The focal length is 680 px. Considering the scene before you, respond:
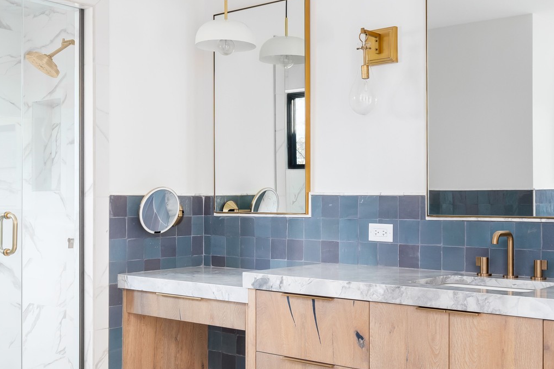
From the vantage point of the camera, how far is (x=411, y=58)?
116 inches

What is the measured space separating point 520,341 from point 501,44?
1.22 metres

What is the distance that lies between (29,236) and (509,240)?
2.05m

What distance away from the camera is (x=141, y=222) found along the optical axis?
11.0ft

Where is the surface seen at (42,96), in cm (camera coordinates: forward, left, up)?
(312, 105, 39)

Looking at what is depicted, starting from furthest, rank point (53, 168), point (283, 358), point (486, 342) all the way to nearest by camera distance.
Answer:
point (53, 168)
point (283, 358)
point (486, 342)

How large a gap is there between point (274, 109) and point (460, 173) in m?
1.04

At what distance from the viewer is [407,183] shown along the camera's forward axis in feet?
9.70

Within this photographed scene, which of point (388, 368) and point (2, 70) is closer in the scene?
point (388, 368)

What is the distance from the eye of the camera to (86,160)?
127 inches

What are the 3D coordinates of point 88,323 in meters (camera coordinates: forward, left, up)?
(3.20, 0.87, -0.64)

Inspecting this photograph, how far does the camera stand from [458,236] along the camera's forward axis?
2.78 meters

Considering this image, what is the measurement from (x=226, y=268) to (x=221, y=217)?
275 mm

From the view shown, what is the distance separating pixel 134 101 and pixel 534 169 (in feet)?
6.20

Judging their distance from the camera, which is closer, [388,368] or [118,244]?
[388,368]

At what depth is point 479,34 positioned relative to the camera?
107 inches

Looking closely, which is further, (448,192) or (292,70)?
(292,70)

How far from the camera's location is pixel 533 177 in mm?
2580

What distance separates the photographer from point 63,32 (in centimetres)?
320

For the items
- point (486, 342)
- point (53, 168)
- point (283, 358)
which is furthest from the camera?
point (53, 168)

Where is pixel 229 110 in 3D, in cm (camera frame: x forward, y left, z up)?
(358, 24, 38)

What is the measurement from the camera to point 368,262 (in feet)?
10.1

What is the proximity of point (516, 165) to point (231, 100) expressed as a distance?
1542 mm
